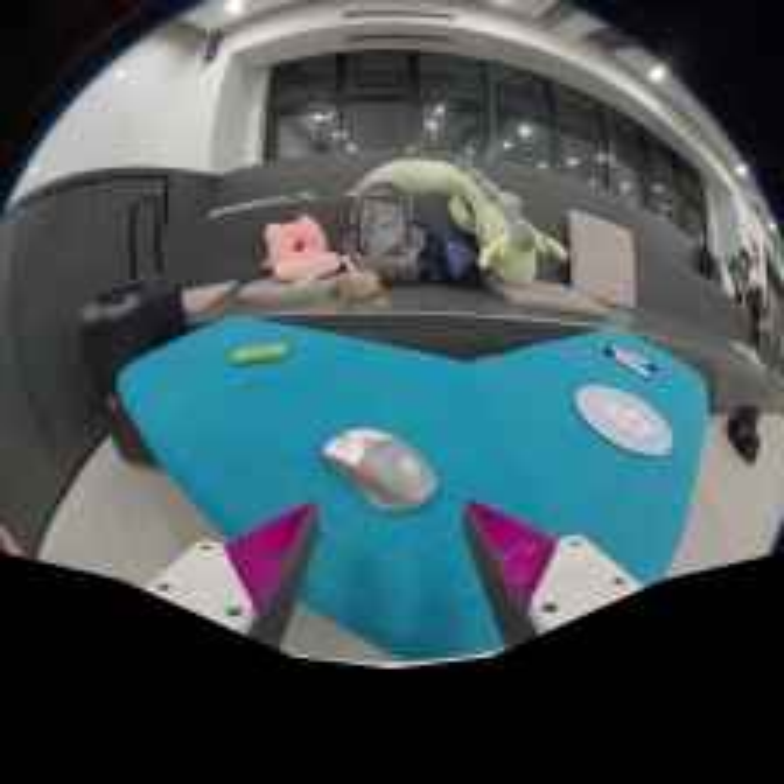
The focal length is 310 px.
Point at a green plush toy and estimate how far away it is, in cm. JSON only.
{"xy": [509, 243], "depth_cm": 98.0}
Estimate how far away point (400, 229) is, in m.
1.120
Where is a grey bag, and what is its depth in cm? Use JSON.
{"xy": [383, 236], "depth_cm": 111.1}
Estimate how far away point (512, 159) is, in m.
2.072
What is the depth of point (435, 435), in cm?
36.9
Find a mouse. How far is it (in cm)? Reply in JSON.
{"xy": [390, 474], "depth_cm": 27.5}
